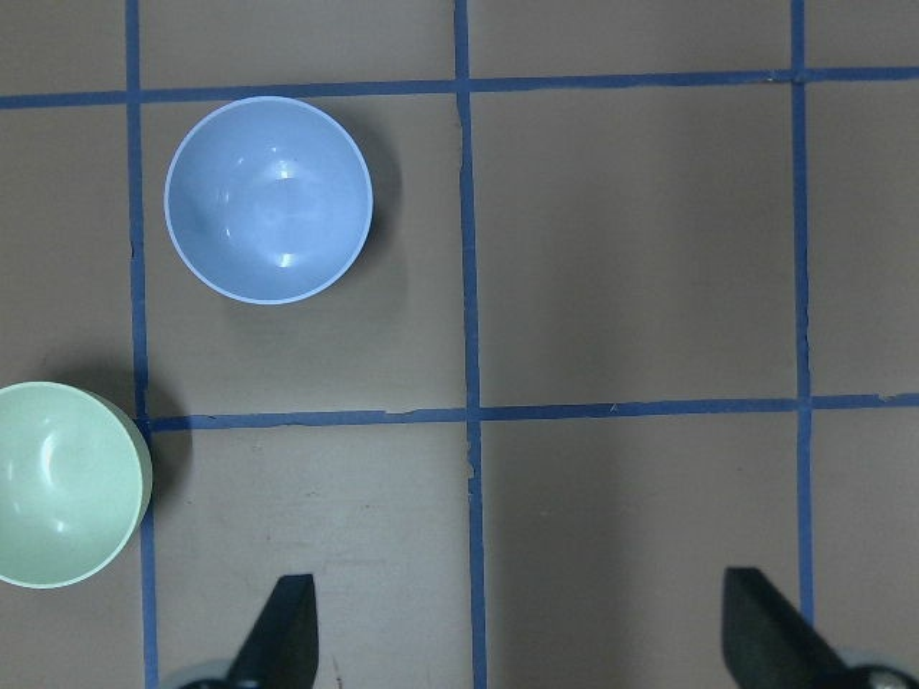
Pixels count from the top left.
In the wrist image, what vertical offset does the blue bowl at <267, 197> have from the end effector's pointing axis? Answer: 128 mm up.
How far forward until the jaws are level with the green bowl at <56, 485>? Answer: 312 mm.
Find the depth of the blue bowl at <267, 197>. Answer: 480 mm.
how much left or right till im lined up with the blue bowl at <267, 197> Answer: 156 mm to the left.
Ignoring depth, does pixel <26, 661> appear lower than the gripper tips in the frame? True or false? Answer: True.
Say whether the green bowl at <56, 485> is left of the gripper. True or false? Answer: True.
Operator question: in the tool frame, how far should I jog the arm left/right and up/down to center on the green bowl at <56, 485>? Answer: 310 mm to the left; 79 mm down.
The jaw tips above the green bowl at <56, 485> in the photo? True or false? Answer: False.
